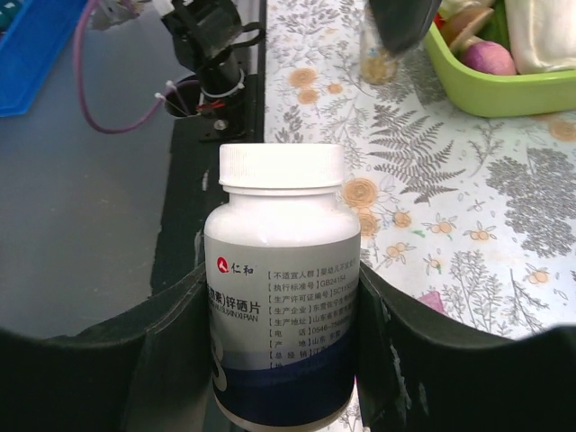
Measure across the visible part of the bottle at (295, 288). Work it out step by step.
Real size ≈ 4.6 cm
Endpoints: (208, 288), (357, 288)
Apparent size = 357 - 208 = 149 px
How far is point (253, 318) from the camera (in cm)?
9.8
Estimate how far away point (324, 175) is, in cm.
9.7
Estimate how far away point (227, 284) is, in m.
0.10
